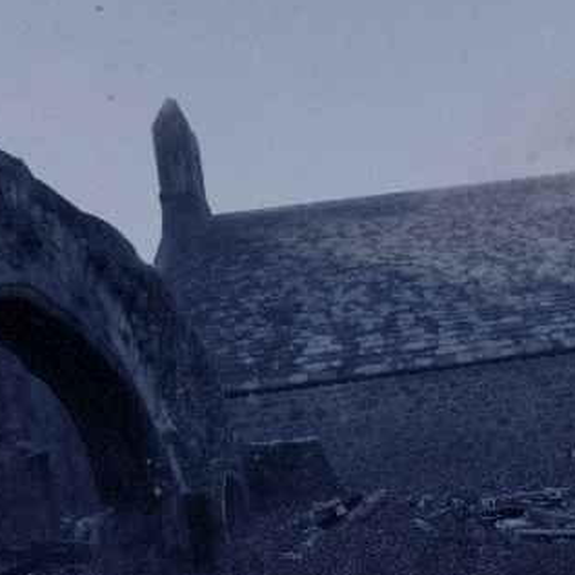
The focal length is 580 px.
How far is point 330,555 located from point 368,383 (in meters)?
6.82

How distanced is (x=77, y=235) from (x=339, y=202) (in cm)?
1574

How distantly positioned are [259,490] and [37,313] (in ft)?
23.1

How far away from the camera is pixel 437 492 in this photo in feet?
36.5

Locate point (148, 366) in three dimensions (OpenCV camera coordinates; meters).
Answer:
(-1.67, 1.00, 7.24)

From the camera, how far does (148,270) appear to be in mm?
7882

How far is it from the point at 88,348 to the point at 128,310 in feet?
3.58

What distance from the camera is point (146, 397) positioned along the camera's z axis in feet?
23.0

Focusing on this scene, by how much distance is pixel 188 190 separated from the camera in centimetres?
2082

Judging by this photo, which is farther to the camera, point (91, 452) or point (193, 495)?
point (193, 495)

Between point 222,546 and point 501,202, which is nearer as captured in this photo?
point 222,546

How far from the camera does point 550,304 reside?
48.6ft

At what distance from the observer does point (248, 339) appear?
15.4m

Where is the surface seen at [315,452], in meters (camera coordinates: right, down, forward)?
(0.56, 3.27, 11.16)

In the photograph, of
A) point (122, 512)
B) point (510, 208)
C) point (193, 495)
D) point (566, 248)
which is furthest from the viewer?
point (510, 208)

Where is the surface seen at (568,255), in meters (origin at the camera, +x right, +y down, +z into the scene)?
(8.16, -0.89, 16.54)

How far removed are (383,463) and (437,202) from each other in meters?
10.4

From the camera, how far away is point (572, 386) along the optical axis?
43.9 ft

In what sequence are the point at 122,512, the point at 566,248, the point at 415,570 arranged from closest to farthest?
1. the point at 415,570
2. the point at 122,512
3. the point at 566,248

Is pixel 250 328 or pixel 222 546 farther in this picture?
pixel 250 328

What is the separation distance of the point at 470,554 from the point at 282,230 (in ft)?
47.6

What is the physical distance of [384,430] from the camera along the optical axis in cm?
1357

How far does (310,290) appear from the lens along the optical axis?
1689 cm
